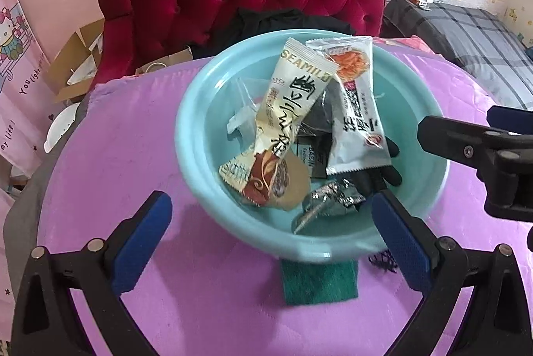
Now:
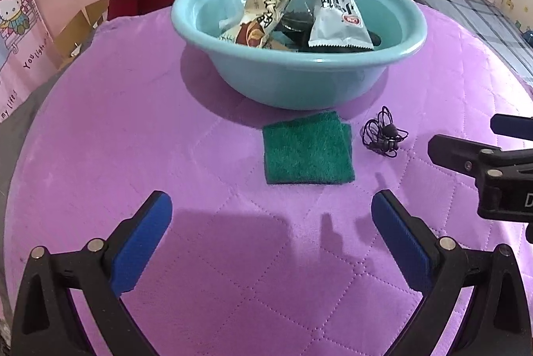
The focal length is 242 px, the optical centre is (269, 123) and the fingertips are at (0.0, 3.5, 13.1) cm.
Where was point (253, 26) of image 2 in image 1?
[269, 158]
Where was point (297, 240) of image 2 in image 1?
[309, 344]
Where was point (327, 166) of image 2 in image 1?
[336, 290]
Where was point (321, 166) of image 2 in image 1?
[331, 292]
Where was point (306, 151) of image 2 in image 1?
[318, 280]
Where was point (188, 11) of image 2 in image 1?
[191, 135]
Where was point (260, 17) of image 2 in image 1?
[275, 145]
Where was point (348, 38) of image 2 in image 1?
[368, 158]
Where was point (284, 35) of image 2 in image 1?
[299, 145]
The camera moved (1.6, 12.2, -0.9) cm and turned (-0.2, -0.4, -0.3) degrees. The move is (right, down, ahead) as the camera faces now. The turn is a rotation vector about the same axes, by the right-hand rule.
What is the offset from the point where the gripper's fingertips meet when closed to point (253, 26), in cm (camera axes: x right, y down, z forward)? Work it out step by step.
In image 1: (269, 158)
Lens distortion: small
With the camera's turn undone = (269, 158) rotated by (0.2, 0.4, 0.3) degrees = (271, 157)
Disparity in y = 157 − 26 = 131 px
Pixels from centre = 157 − 123 = 34 px
Depth = (focal length × move down − pixels from centre × move ahead) / disparity = (242 × 12.2 − 34 × (-0.9)) / 131 = (2952.4 − (-30.6)) / 131 = 2983 / 131 = 22.8 cm
Right of the camera ≈ -1.5 cm
Down from the camera ≈ -9.7 cm
From the fingertips = (right, down, depth) − fingertips = (-1.5, -9.7, 22.8) − (0.0, 3.5, 13.1) = (-1.5, -13.2, 9.7) cm
Between the fingers? no
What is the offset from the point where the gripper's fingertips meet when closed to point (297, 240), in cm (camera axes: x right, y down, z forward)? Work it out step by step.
In image 1: (309, 344)
Lens distortion: too large to triangulate
Depth by eye ≈ 16.2 cm
Right of the camera ≈ 2.1 cm
Down from the camera ≈ 8.6 cm
From the fingertips = (right, down, depth) − fingertips = (2.1, 8.6, 16.2) − (0.0, 3.5, 13.1) = (2.1, 5.1, 3.1) cm
Between the fingers? no
